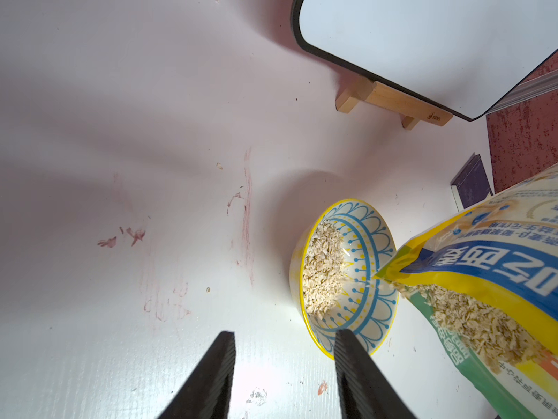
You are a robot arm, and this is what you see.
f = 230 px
the camera and the spot at pixel [170, 303] more than 11 cm apart?
[a] Yes
[b] No
a
Need the farther of the spot at pixel [289, 188] and the spot at pixel [61, 88] from the camera.
[a] the spot at pixel [289, 188]
[b] the spot at pixel [61, 88]
a
Is the spot at pixel [68, 67] or the spot at pixel [276, 306] the nearer one?
[a] the spot at pixel [276, 306]
[b] the spot at pixel [68, 67]
b
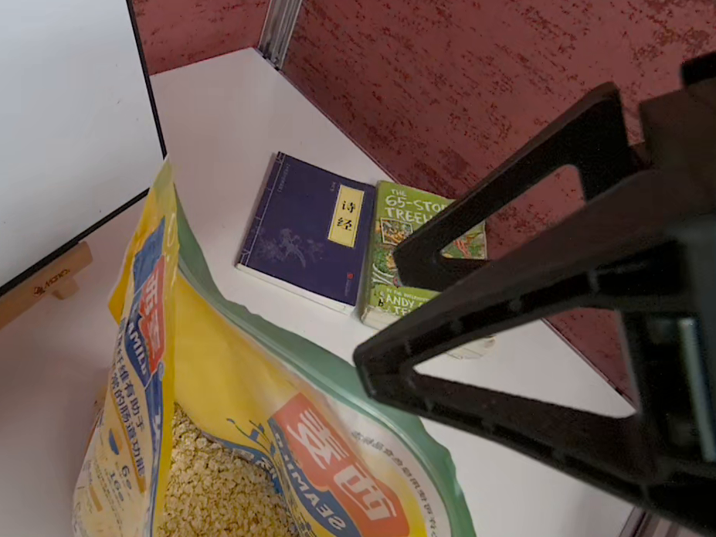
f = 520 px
the camera and the spot at pixel [0, 96] more than 70 cm apart?
[a] No
[b] Yes
a
Need the farther of the spot at pixel [141, 121] and the spot at pixel [425, 18] from the camera.
[a] the spot at pixel [141, 121]
[b] the spot at pixel [425, 18]
b
Is the spot at pixel [6, 375] or the spot at pixel [239, 84] the nearer one?
[a] the spot at pixel [239, 84]
[b] the spot at pixel [6, 375]
b
